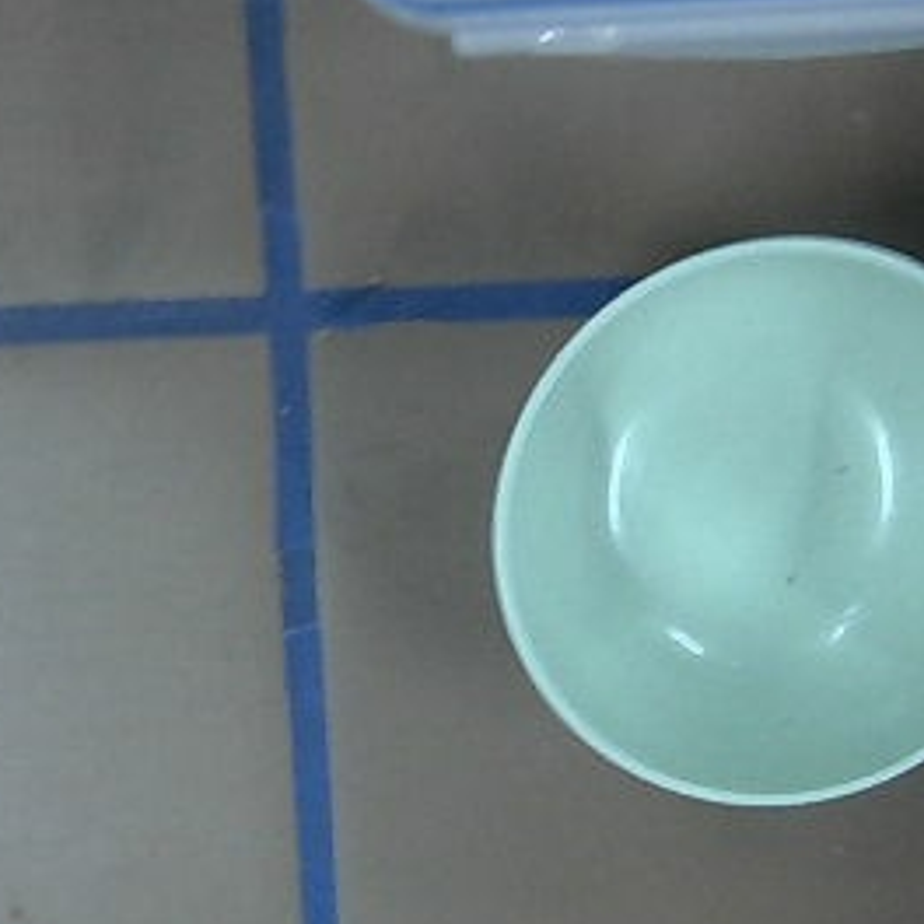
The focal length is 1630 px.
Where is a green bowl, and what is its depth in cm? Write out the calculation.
Pixel: (782, 502)
Edges: (782, 239), (782, 803)
Span in the image = 803 - 239 = 564 px
Actual span ≈ 13.6 cm
Depth = focal length * actual span / span in the image = 1630 * 13.6 / 564 = 39.3 cm
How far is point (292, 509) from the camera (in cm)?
43.4
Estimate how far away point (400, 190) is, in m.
0.417
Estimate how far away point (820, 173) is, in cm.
42.1
